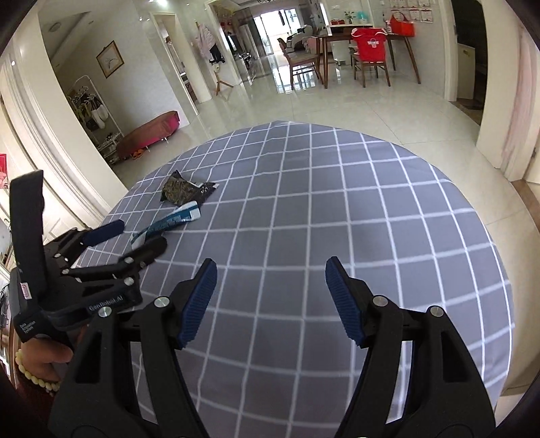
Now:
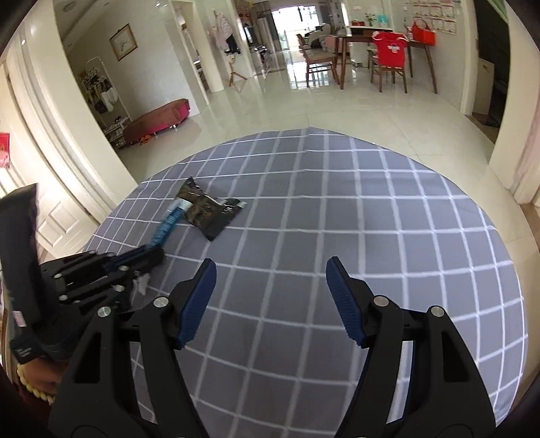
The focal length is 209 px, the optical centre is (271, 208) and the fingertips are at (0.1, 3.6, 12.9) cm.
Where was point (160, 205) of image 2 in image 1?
[153, 196]
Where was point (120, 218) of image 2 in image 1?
[118, 214]
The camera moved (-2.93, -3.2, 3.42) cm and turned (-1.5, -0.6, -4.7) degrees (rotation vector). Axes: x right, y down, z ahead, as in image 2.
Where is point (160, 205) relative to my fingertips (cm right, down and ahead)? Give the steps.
Match in image 1: (153, 196)
Lens distortion: too large to triangulate
Estimated depth ≈ 22.3 cm
Right of the camera ≈ -13.2 cm
Down from the camera ≈ -0.4 cm
From the fingertips = (right, down, depth) − fingertips = (-13.2, -0.4, 22.3) − (0.1, 3.6, 12.9) = (-13.3, -4.0, 9.4) cm
Is that point where the fingertips would close? no
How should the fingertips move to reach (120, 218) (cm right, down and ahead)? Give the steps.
Match in image 1: (118, 214)
Lens distortion: too large to triangulate
Estimated depth ≈ 22.9 cm
Right of the camera ≈ -20.5 cm
Down from the camera ≈ 1.4 cm
From the fingertips = (right, down, depth) − fingertips = (-20.5, 1.4, 22.9) − (0.1, 3.6, 12.9) = (-20.6, -2.2, 10.0) cm
Is that point where the fingertips would close? no
